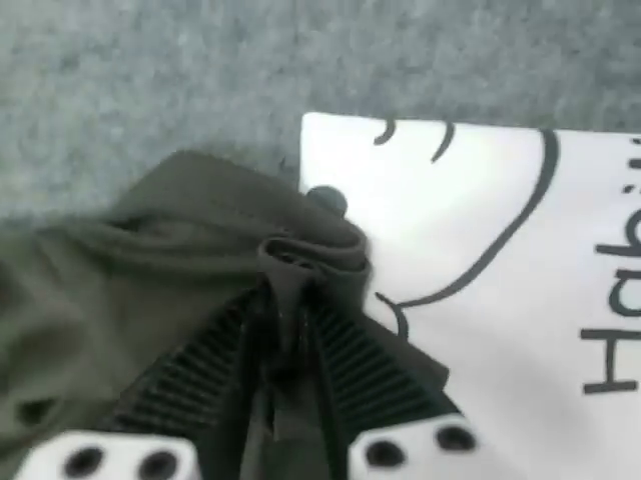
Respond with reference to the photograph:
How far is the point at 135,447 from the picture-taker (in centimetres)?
7.3

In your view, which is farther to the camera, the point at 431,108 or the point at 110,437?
the point at 431,108

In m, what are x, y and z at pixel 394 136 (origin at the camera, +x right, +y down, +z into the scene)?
(0.020, -0.024, 0.113)

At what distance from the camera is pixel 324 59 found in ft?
0.389

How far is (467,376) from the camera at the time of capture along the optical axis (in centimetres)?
11.7

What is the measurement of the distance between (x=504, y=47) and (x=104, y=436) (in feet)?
0.412

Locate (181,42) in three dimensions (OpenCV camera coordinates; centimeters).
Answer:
(-3.4, -4.9, 11.7)

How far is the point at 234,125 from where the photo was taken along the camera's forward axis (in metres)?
0.121

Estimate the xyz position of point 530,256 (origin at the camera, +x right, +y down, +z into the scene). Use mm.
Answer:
(53, 5, 113)

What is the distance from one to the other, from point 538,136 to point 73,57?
4.66 inches

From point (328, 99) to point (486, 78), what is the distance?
0.042 meters

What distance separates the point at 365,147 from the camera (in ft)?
0.373

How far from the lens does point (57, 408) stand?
0.124m

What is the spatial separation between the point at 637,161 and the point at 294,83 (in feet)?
0.283

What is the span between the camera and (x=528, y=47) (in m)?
0.119

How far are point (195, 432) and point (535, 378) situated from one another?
8.5 cm

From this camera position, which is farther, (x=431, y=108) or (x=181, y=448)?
(x=431, y=108)

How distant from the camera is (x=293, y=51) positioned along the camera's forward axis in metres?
0.118

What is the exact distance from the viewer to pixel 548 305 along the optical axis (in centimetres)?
11.5

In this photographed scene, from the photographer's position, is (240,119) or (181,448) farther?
(240,119)

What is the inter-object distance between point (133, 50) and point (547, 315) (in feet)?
0.409
